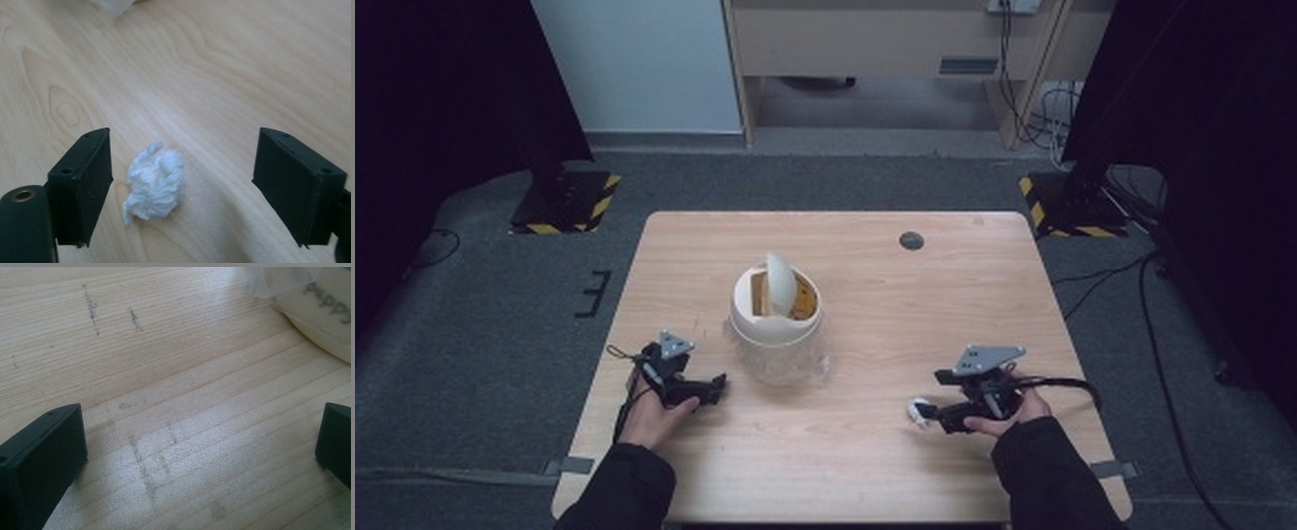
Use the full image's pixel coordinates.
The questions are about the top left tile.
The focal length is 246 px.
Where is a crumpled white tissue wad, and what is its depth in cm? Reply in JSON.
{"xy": [155, 183], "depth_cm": 13.6}
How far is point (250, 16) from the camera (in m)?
0.211
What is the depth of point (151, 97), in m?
0.177
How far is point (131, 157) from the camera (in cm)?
15.5
